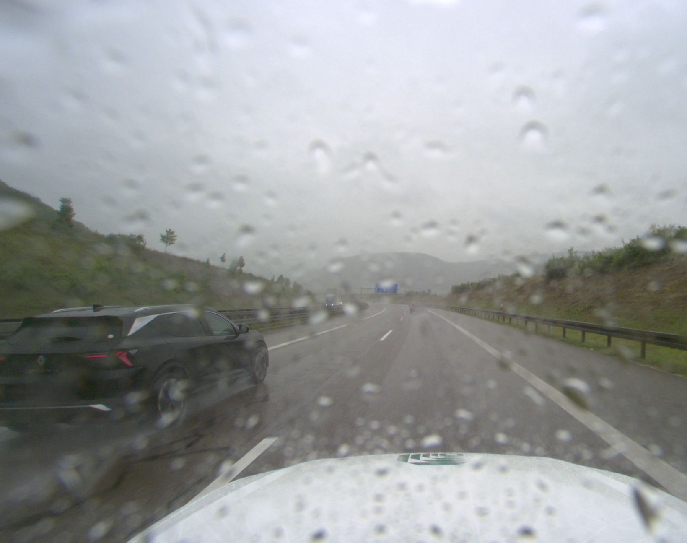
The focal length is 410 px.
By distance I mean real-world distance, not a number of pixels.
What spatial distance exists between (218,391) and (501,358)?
6.89 m

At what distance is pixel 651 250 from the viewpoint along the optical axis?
22.6 meters

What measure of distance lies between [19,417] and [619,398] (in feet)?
22.7

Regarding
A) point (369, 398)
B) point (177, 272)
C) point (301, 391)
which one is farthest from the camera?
point (177, 272)

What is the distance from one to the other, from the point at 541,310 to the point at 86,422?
31884 millimetres

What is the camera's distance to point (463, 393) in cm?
636

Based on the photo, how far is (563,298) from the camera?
94.8 feet

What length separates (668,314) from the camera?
14402 millimetres

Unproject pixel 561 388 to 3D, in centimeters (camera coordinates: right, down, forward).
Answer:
(370, 195, 621)

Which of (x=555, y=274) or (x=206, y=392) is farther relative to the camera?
(x=555, y=274)

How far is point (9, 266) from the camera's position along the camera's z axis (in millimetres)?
46619

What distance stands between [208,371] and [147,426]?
1258mm

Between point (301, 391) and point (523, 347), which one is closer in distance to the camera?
point (301, 391)

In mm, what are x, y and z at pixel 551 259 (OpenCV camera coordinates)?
(22070, -1308, 39554)

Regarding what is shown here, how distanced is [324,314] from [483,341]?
31.7m

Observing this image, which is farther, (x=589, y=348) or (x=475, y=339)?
(x=475, y=339)

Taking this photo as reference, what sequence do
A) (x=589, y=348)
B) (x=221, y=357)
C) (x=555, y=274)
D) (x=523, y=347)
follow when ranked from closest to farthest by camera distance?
1. (x=221, y=357)
2. (x=589, y=348)
3. (x=523, y=347)
4. (x=555, y=274)

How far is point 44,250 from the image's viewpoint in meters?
59.6

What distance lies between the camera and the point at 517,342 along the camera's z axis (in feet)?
44.8

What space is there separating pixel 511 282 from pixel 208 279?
180 feet

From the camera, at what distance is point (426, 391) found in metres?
6.73

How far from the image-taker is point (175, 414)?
5.48 meters

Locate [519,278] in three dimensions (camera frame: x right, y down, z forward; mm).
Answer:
(26701, 923, 57449)
